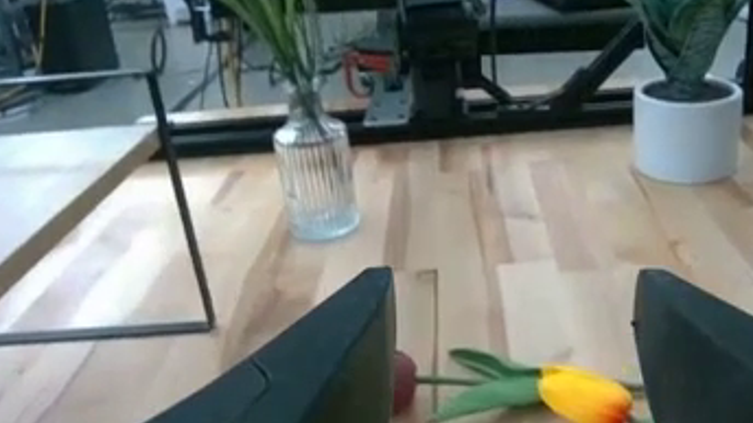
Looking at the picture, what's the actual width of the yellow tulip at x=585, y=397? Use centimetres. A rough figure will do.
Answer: 3 centimeters
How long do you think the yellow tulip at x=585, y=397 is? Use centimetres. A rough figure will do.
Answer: 5 centimeters
